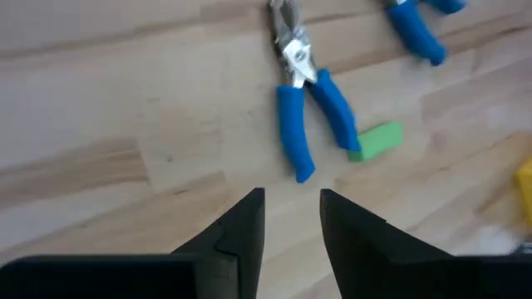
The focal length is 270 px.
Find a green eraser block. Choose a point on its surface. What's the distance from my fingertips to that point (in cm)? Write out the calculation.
Where the fingertips would meet: pixel (293, 199), depth ≈ 11.0 cm
Green eraser block: pixel (381, 138), depth ≈ 24.5 cm
Forward = object depth - fingertip depth = 24.5 - 11.0 = 13.5 cm
Right of the fingertips ≈ 9.3 cm
Down from the fingertips ≈ -3.2 cm
Straight-line distance = √(forward² + right² + down²) = √(13.5² + 9.3² + (-3.2)²) = 16.7 cm
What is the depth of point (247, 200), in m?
0.092
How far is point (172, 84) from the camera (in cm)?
17.1
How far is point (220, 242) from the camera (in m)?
0.064
